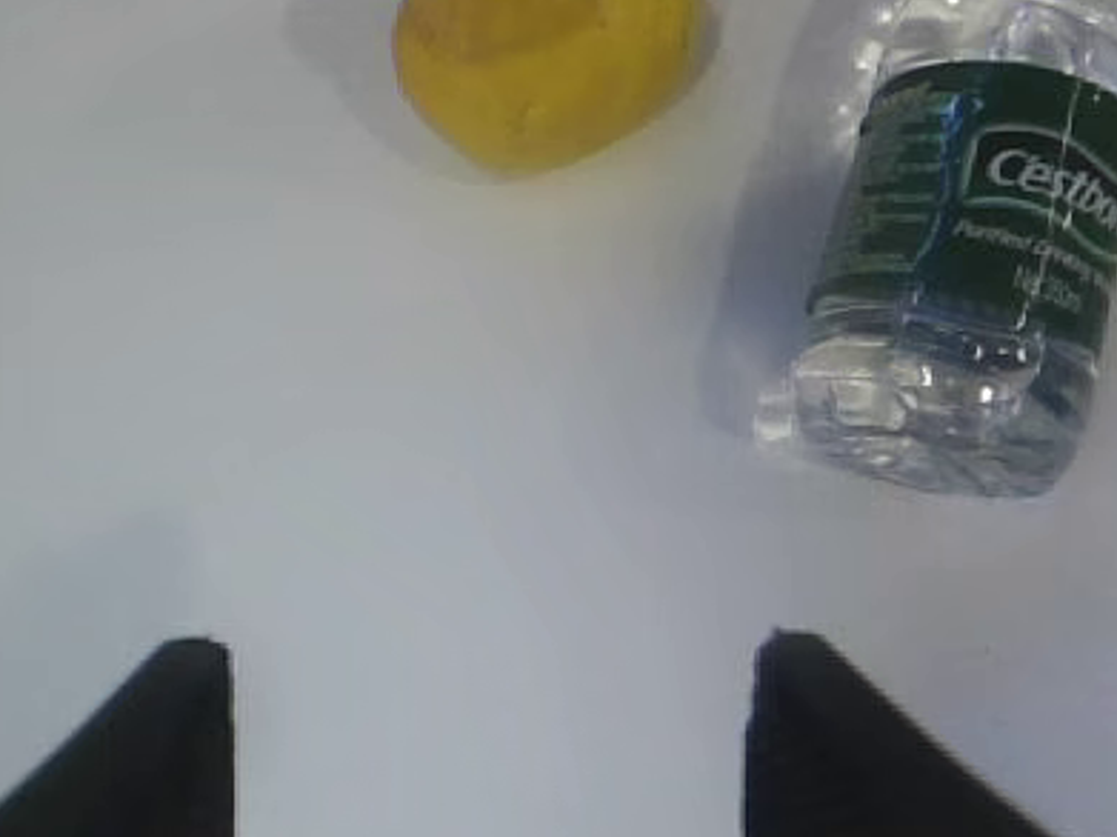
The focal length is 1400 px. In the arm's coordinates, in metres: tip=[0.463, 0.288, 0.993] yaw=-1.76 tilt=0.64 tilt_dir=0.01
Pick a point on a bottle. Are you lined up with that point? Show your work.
Bottle: pixel (947, 369)
Going straight down, the gripper lands at: (608, 735)
Gap right in the picture: about 0.073 m
Gap up in the picture: about 0.074 m
Picture right, in the arm's axes = (cos(yaw), sin(yaw)) = (cos(-1.76), sin(-1.76)) = (-0.188, -0.982)
Picture up, in the arm's axes = (-sin(yaw), cos(yaw)) = (0.982, -0.188)
Move = gap right * picture right + gap up * picture up = 0.073 * (-0.188, -0.982) + 0.074 * (0.982, -0.188) = (0.059, -0.086) m
Target = tip + move = (0.463, 0.288) + (0.059, -0.086) = (0.522, 0.202) m
Length of the move = sqrt(0.059^2 + (-0.086)^2) = 0.104 m
Lined up (within 0.02 m)? 0.104 >= 0.02, so no
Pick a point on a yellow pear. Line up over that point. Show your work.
Yellow pear: pixel (552, 21)
Going straight down, the gripper lands at: (608, 735)
Gap right in the picture: about -0.006 m
Gap up in the picture: about 0.154 m
Picture right, in the arm's axes = (cos(yaw), sin(yaw)) = (cos(-1.76), sin(-1.76)) = (-0.188, -0.982)
Picture up, in the arm's axes = (-sin(yaw), cos(yaw)) = (0.982, -0.188)
Move = gap right * picture right + gap up * picture up = -0.006 * (-0.188, -0.982) + 0.154 * (0.982, -0.188) = (0.152, -0.023) m
Target = tip + move = (0.463, 0.288) + (0.152, -0.023) = (0.615, 0.265) m
Length of the move = sqrt(0.152^2 + (-0.023)^2) = 0.154 m
Lined up before moving (within 0.02 m)? 0.154 >= 0.02, so no
